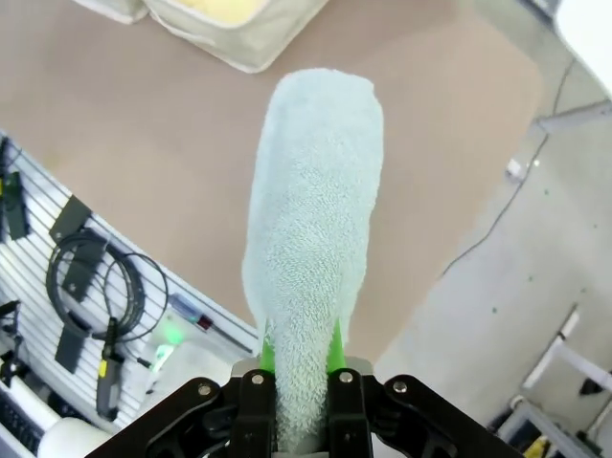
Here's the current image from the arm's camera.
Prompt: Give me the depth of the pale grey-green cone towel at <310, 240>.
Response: ~13.2 centimetres

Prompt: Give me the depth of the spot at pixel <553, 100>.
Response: ~132.2 centimetres

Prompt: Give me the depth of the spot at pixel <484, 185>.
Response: ~45.6 centimetres

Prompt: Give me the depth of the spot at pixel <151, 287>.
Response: ~61.0 centimetres

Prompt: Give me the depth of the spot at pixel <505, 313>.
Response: ~142.2 centimetres

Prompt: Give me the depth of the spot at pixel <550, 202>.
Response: ~138.0 centimetres

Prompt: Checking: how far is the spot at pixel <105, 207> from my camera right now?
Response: ~45.3 centimetres

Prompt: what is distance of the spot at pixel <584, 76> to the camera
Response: ~130.6 centimetres

